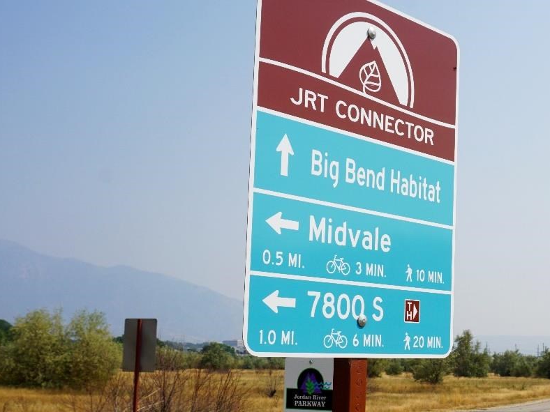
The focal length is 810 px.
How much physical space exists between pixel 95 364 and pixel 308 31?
49625 millimetres

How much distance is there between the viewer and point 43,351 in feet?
167

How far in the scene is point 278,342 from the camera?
339 cm

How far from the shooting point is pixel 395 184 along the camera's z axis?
414cm

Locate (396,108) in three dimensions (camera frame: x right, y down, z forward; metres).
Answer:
(0.63, -0.51, 4.21)

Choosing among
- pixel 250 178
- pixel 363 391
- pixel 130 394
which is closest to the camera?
pixel 250 178

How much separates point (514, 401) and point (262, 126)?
53084mm

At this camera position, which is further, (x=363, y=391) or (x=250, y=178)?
(x=363, y=391)

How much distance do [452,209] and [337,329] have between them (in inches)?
47.6

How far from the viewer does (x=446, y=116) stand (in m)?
4.62

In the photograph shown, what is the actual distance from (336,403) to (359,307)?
18.9 inches

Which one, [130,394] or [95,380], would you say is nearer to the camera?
[130,394]

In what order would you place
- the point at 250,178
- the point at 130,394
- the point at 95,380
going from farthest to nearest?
the point at 95,380 → the point at 130,394 → the point at 250,178

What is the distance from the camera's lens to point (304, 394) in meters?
9.23

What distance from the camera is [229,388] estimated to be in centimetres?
1814

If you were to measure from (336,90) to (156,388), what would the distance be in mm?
14336

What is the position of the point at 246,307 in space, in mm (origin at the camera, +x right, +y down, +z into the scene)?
(-113, 407, 3268)

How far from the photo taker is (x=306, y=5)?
3701 millimetres

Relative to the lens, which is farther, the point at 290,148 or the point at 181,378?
the point at 181,378

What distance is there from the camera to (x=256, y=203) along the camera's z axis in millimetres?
3339

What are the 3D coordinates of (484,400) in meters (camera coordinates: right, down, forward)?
(13.41, 12.49, 51.74)

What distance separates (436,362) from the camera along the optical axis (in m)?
69.2

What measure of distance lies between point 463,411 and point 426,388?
24.2 metres
